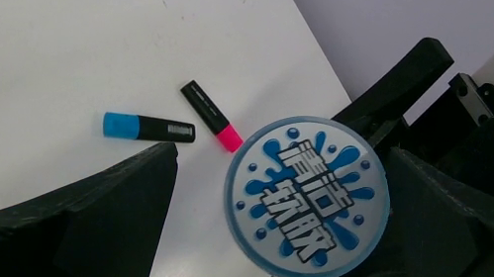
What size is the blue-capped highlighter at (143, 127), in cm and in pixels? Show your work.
True span ≈ 10.5 cm
Endpoints: (102, 124), (195, 132)
Apparent span = √((195 − 102)² + (132 − 124)²) = 93 px
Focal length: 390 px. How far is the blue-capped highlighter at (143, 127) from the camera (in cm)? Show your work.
Depth = focal length × true span / apparent span = 390 × 10.5 / 93 = 44.0 cm
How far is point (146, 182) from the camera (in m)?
0.12
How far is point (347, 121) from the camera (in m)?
0.22
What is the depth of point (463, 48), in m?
0.66
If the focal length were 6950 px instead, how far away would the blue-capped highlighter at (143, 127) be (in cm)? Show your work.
Depth = focal length × true span / apparent span = 6950 × 10.5 / 93 = 784.7 cm
